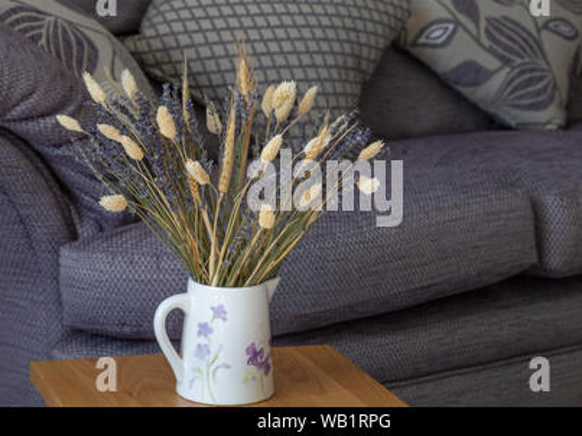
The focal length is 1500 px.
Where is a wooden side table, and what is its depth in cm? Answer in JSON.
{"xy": [158, 383], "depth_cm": 178.4}
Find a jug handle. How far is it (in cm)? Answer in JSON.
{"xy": [163, 334], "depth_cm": 175.4}
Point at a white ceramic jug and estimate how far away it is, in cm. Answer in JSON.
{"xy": [221, 344], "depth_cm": 170.6}
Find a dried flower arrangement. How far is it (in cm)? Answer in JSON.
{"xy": [205, 188], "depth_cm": 174.4}
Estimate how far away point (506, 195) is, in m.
2.427
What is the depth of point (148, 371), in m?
1.821
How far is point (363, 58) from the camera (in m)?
2.933
